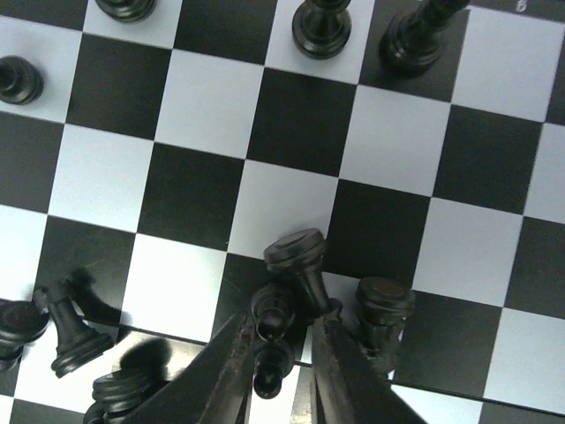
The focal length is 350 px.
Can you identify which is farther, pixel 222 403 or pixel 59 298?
pixel 59 298

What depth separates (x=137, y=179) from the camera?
0.381 feet

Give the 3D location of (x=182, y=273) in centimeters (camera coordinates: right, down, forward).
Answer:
(-3.4, 2.1, 11.6)

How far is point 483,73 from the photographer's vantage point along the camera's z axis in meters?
0.113

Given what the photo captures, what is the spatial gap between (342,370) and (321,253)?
4.3cm

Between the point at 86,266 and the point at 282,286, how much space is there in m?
0.067

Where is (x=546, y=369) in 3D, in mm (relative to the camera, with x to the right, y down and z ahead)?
(89, 54, 116)

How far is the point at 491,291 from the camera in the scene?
0.377 ft

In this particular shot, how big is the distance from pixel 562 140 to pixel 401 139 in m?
0.054

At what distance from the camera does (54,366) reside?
0.102 m

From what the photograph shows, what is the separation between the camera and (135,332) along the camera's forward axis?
11.7cm

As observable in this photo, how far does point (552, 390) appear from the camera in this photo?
116mm

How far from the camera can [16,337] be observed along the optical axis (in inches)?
4.12

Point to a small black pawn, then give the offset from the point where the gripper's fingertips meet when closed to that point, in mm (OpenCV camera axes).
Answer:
(274, 322), offset (-4, 0, 4)

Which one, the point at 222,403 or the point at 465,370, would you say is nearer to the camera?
the point at 222,403

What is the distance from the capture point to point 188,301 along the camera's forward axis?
0.382 feet

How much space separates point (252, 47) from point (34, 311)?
11.2 centimetres
